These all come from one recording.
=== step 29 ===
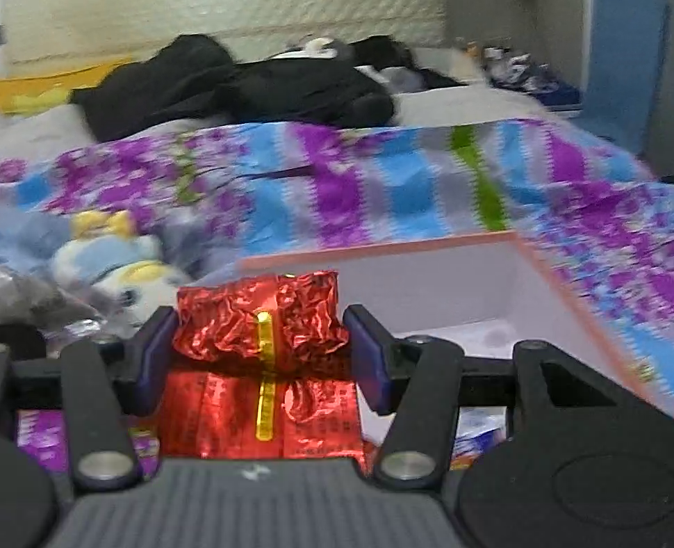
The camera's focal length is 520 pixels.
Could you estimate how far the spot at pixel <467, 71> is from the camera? 1576 millimeters.
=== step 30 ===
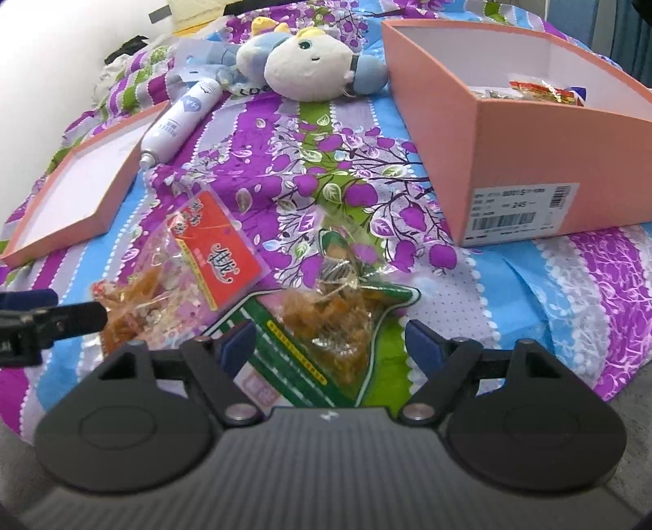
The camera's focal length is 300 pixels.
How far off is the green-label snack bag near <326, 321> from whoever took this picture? Approximately 172 millimeters.
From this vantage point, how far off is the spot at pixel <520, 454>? The depth is 38 millimeters.
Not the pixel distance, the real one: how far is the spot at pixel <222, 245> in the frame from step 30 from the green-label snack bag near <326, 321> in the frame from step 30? Estimated: 105 millimeters.
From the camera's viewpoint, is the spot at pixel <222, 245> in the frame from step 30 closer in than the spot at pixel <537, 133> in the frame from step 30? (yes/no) no
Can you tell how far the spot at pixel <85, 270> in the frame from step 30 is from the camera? Around 264 millimeters.
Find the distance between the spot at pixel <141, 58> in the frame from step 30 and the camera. That's 666 millimeters.
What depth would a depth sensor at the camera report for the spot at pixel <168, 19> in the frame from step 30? It's about 1368 millimeters away.
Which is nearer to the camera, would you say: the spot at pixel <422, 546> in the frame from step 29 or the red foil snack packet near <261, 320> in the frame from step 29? That would be the spot at pixel <422, 546> in the frame from step 29.
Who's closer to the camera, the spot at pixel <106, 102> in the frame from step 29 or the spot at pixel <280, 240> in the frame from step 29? It looks like the spot at pixel <280, 240> in the frame from step 29 is nearer.
